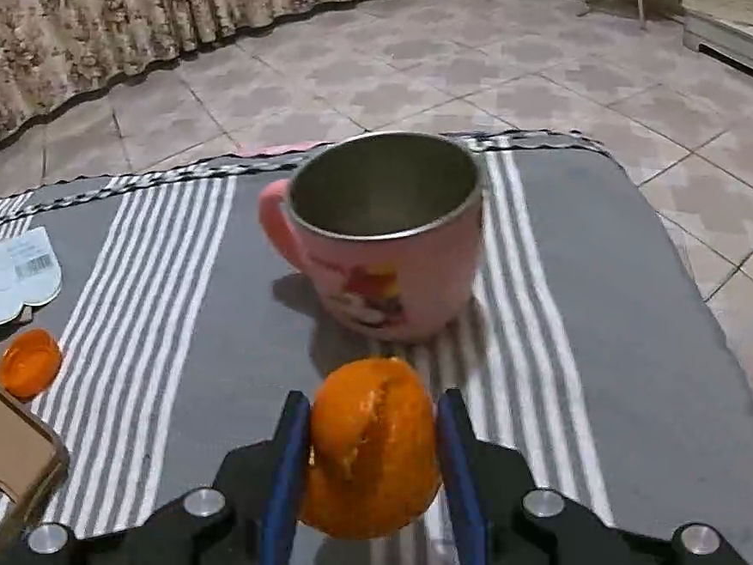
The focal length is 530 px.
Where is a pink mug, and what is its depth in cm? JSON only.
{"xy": [394, 242], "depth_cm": 17.8}
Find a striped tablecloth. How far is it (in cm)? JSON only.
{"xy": [164, 294], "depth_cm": 27.4}
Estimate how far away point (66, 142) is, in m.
1.68
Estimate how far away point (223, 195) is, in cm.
32.9
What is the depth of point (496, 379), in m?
0.21
